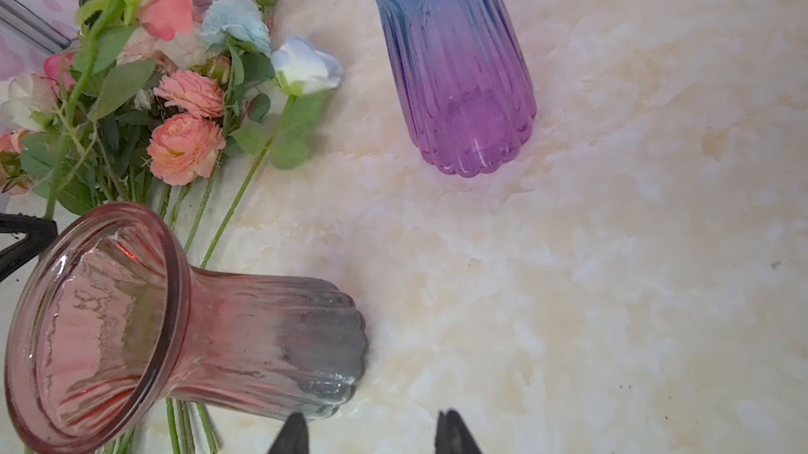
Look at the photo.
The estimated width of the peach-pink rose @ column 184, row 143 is 65 mm.
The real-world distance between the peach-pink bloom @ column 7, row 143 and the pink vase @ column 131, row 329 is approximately 537 mm.
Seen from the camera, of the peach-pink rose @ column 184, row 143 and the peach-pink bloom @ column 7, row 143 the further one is the peach-pink bloom.
